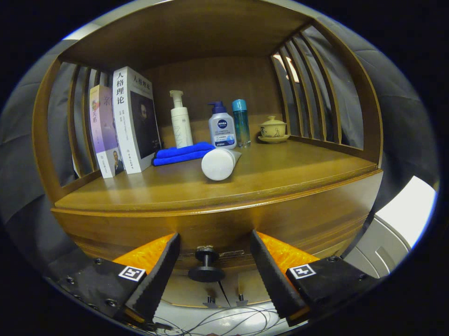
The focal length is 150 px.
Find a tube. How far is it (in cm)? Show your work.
Position in the image: (220, 163)
Opposite edges: (203, 156), (233, 170)
Size in the image = sqrt((233 - 203)^2 + (170 - 156)^2) = 33 px
Real size: about 3.7 cm
Depth = focal length * real size / size in the image = 150 * 3.7 / 33 = 16.8 cm
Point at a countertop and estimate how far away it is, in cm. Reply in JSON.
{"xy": [287, 178], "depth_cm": 15.9}
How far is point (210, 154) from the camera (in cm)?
16.4
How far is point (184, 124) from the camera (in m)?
0.352
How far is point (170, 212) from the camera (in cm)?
13.9
